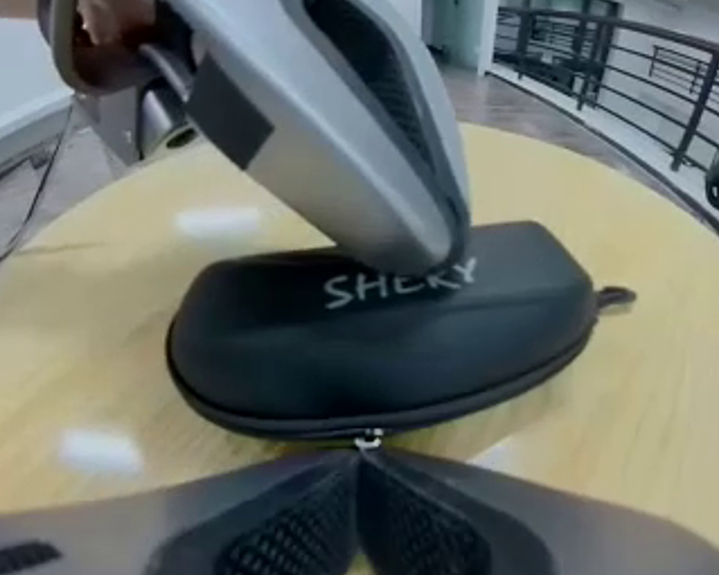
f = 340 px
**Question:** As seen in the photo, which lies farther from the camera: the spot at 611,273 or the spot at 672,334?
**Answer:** spot at 611,273

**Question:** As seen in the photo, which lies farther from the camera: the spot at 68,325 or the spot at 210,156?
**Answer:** spot at 210,156

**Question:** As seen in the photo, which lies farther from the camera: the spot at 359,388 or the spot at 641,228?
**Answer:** spot at 641,228

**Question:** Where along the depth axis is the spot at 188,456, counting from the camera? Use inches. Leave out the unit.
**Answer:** 4.8

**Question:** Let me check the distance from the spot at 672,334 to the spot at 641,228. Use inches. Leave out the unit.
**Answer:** 4.2

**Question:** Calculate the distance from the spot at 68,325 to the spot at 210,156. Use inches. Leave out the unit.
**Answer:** 8.7

